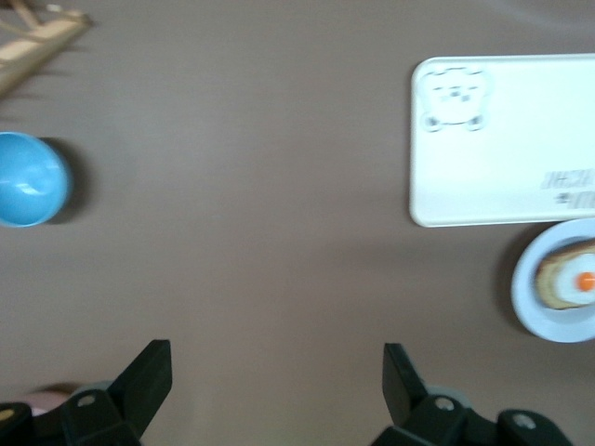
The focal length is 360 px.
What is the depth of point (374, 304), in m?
0.63
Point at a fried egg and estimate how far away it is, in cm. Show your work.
Position in the image: (575, 281)
Endpoints: (574, 257), (574, 304)
Size in the image = 304 - 257 = 47 px
True size ≈ 8.3 cm
Distance = focal length · true size / size in the image = 360 · 8.3 / 47 = 63.6 cm
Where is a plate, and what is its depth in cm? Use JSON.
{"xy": [573, 324], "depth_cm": 62.5}
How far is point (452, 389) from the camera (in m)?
0.67
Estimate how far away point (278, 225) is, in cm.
59.8
